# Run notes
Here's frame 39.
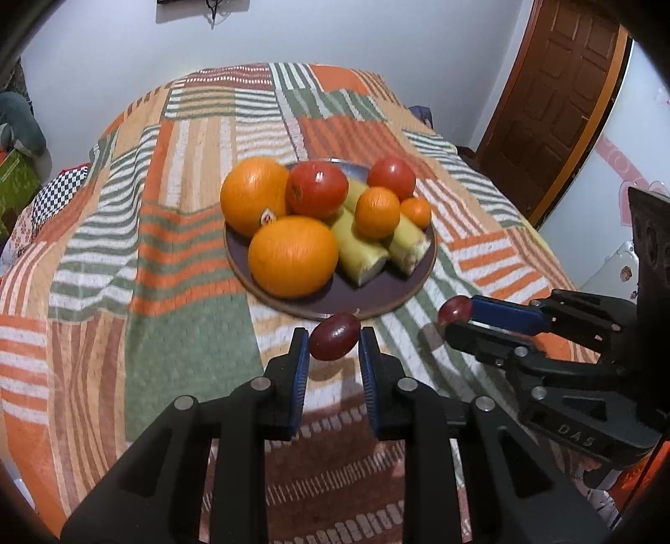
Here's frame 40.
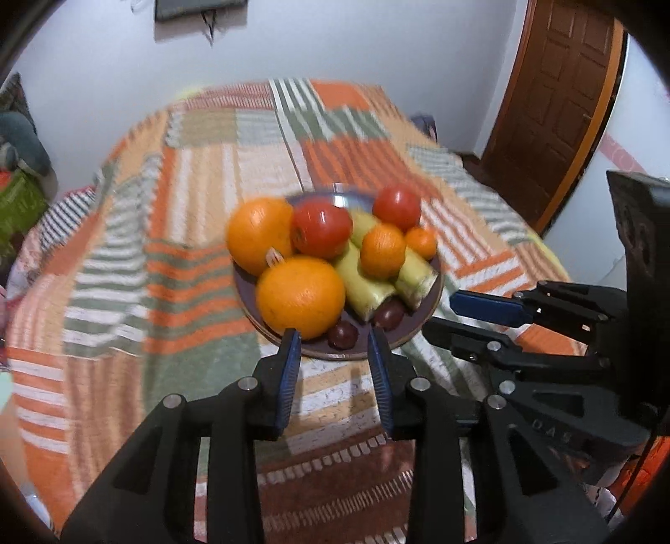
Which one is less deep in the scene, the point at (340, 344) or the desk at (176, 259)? the point at (340, 344)
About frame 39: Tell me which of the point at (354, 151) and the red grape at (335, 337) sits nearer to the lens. the red grape at (335, 337)
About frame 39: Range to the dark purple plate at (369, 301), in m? about 0.189 m
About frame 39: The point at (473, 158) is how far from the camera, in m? about 1.915 m
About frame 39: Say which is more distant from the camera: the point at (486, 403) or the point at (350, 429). the point at (350, 429)
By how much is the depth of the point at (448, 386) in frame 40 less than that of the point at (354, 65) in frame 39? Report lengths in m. 0.884 m
